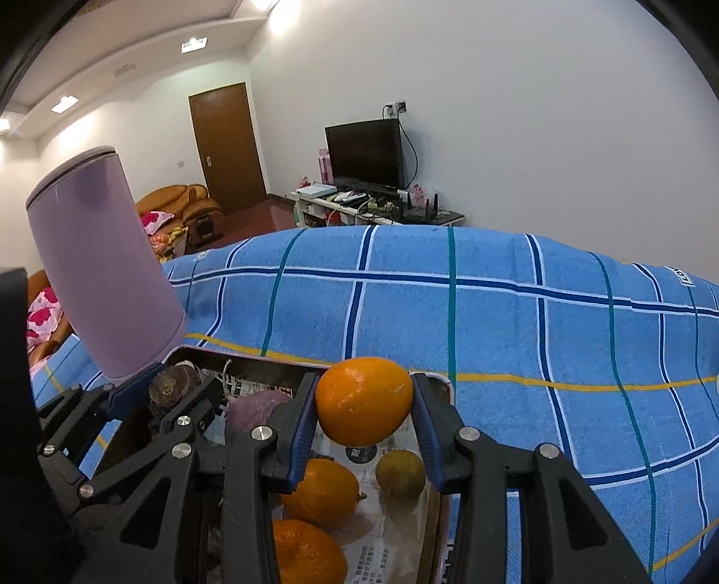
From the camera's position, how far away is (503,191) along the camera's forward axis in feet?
3.65

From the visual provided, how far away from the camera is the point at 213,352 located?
0.556 feet

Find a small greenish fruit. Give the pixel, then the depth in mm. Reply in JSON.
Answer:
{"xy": [400, 472], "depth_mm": 118}

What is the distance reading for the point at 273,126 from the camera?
2810mm

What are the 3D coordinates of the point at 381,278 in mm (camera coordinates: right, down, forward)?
(15, -26, 229)

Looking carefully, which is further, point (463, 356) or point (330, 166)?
point (330, 166)

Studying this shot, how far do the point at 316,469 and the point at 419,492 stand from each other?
0.05m

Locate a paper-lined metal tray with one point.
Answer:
(443, 391)

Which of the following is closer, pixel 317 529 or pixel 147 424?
pixel 317 529

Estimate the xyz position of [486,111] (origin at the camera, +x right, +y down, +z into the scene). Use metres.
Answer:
(0.577, -0.926, 0.942)

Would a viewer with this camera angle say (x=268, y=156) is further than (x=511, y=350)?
Yes

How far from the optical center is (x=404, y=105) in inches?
50.88

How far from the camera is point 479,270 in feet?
0.70

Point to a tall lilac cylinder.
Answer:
(101, 270)

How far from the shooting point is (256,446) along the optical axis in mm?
67

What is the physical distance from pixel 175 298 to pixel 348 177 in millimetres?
1853

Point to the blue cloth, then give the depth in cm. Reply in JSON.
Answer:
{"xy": [494, 315], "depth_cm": 20.0}

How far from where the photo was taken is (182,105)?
243.7cm

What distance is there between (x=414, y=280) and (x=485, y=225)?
129.7cm

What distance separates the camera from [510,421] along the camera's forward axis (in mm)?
149

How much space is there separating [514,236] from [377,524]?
24.8 cm
